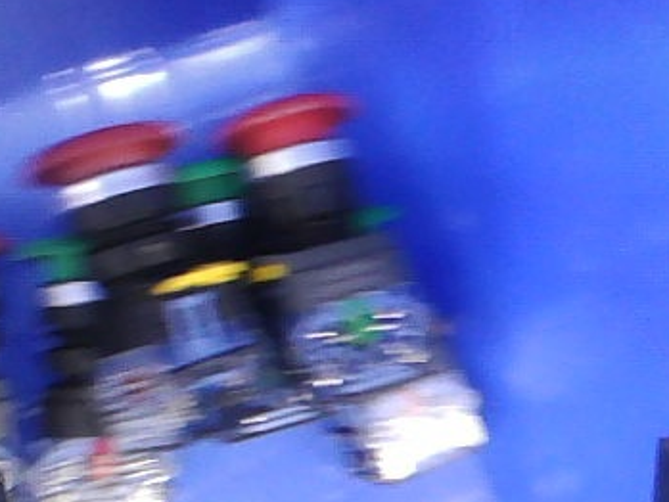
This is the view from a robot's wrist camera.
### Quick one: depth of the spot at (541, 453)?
272 mm.

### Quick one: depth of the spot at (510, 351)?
266 mm.

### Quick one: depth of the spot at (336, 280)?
234 mm.

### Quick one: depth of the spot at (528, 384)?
265 mm.

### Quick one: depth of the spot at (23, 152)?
271 mm.

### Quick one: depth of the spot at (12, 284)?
260 mm.

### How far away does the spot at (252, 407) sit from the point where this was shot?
236 mm.

